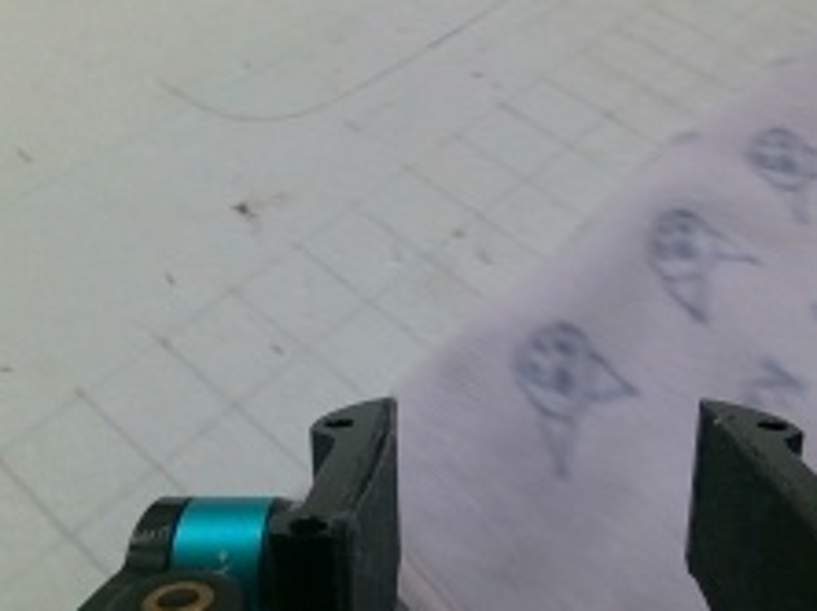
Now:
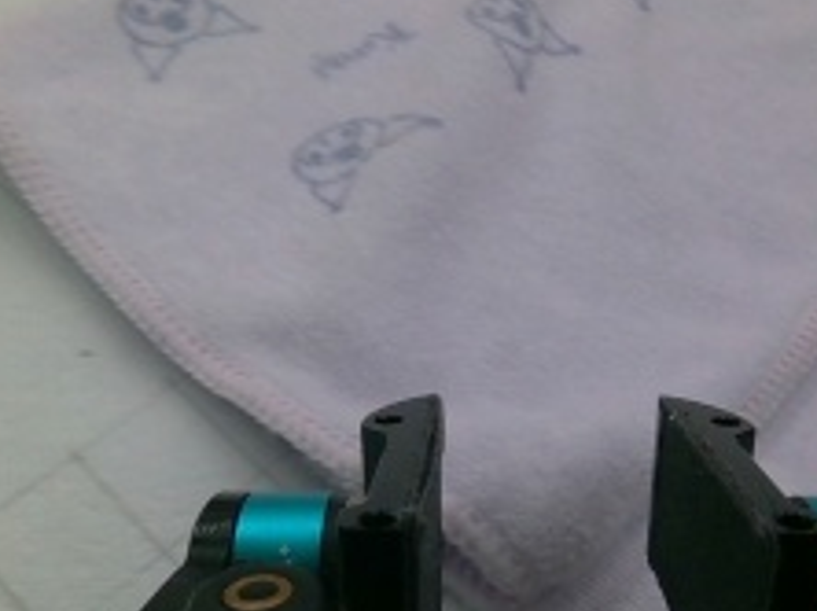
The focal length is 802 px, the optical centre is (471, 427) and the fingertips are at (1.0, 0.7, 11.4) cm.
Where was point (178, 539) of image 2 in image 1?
[88, 529]
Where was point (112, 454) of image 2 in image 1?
[26, 454]
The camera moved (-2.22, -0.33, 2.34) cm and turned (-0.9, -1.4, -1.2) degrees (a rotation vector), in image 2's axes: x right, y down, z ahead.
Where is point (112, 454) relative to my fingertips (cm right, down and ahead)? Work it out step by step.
Match in image 1: (26, 454)
Lens distortion: small
Without the rotation = (26, 454) rotated by (0.9, 1.4, 1.2) degrees = (51, 432)
Disparity in x = 51 - 112 = -61 px
Pixels from centre = 51 - 471 = -420 px
Depth = (focal length * move right - pixels from centre * move ahead) / disparity = (802 * (-2.22) - (-420) * 2.34) / (-61) = (-1780.44 - (-982.8)) / (-61) = -797.64 / (-61) = 13.1 cm
Right of the camera = (x - centre x) * depth / focal length = (112 - 471) * 13.1 / 802 = -5.9 cm
Down from the camera = (y - centre y) * depth / focal length = (454 - 427) * 13.1 / 802 = 0.4 cm
From the fingertips = (right, down, depth) - fingertips = (-5.9, 0.4, 13.1) - (1.0, 0.7, 11.4) = (-6.9, -0.3, 1.7) cm
Would the fingertips close on that exact spot? no
